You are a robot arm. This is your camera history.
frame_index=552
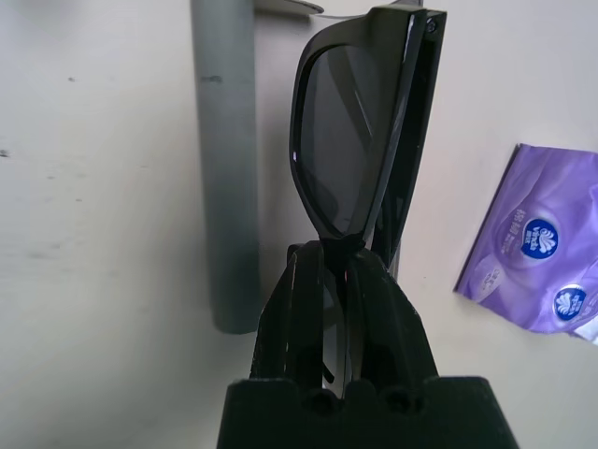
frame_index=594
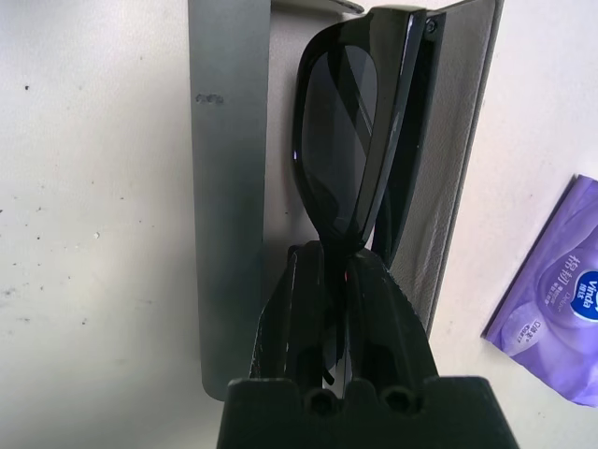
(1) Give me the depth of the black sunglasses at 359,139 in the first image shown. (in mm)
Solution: 104 mm
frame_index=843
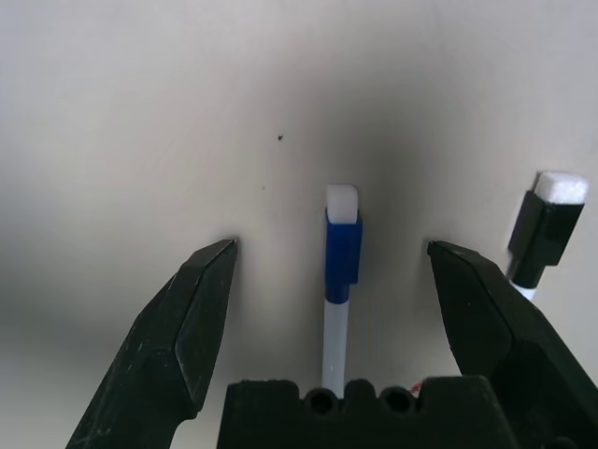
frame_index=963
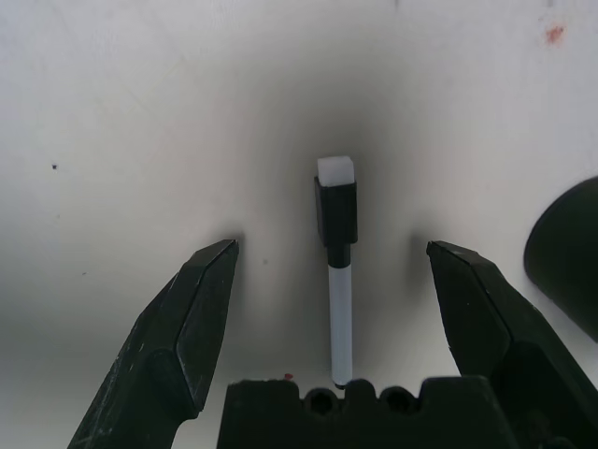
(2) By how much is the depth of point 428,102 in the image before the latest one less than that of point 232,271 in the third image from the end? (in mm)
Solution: 33 mm
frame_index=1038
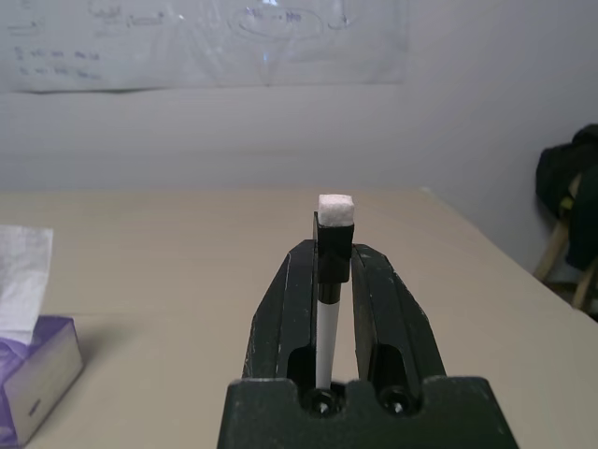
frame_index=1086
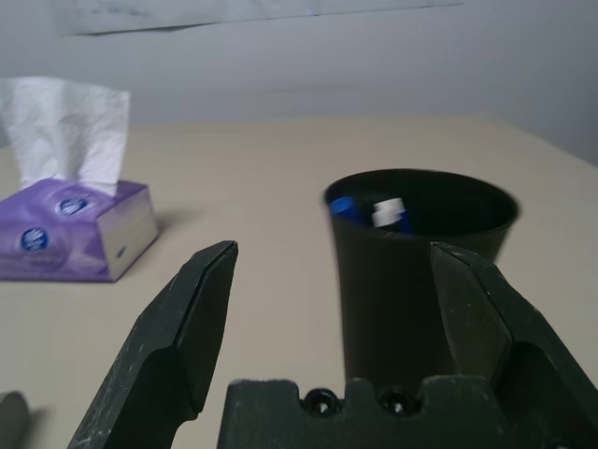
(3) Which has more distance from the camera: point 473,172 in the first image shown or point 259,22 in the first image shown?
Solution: Point 473,172 in the first image shown
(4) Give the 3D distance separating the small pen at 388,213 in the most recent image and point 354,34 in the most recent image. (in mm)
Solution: 1177 mm
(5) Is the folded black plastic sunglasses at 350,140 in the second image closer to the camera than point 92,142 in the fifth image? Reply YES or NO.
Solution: YES
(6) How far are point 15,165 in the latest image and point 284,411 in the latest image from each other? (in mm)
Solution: 863 mm
